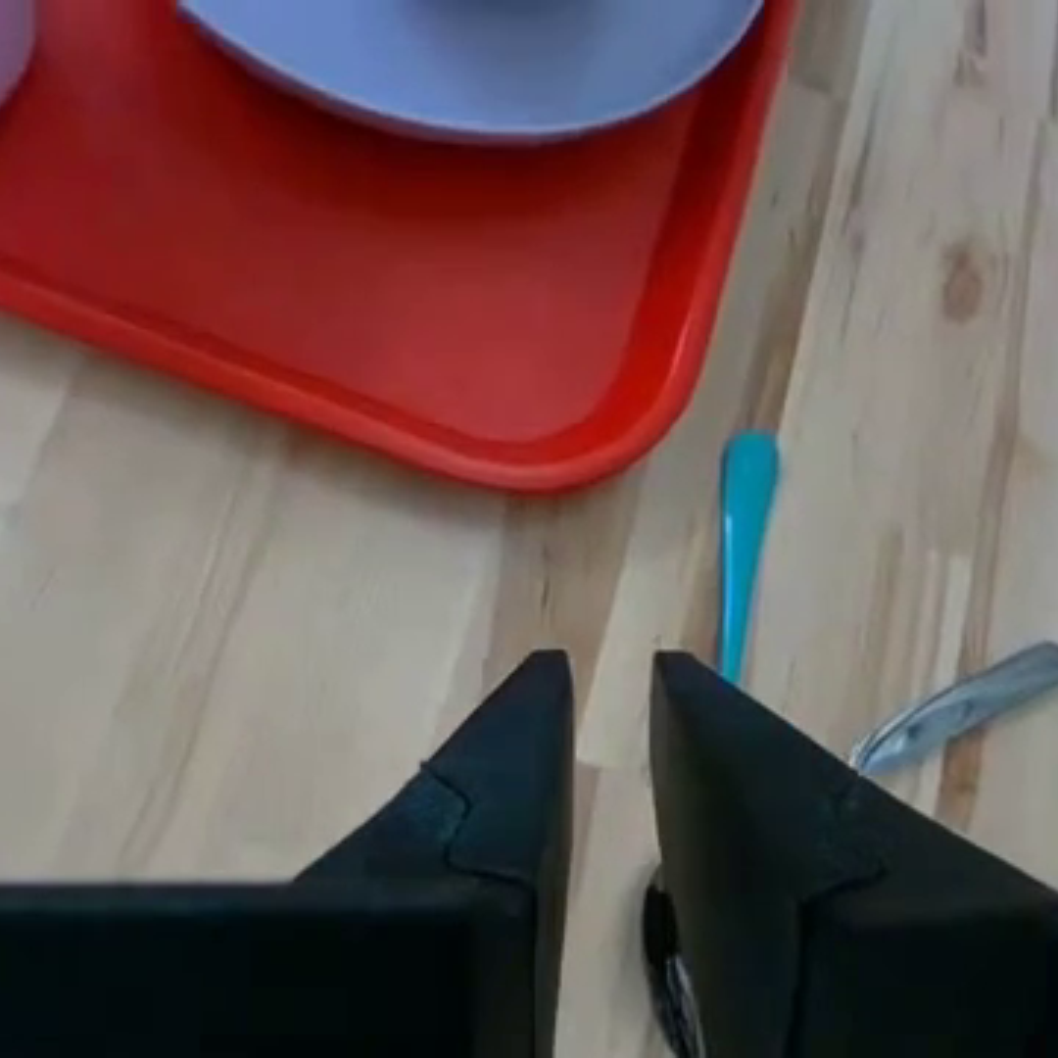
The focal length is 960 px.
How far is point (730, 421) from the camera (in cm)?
33.8
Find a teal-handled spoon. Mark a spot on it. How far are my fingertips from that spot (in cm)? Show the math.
Where the fingertips would meet: at (623, 705), depth ≈ 11.0 cm
Teal-handled spoon: at (747, 486), depth ≈ 33.1 cm
Forward = object depth − fingertip depth = 33.1 − 11.0 = 22.1 cm
Right of the fingertips ≈ 6.4 cm
Down from the fingertips ≈ -3.7 cm
Total distance = √(forward² + right² + down²) = √(22.1² + 6.4² + (-3.7)²) = 23.3 cm
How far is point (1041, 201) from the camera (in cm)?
40.2
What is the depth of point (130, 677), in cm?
26.7
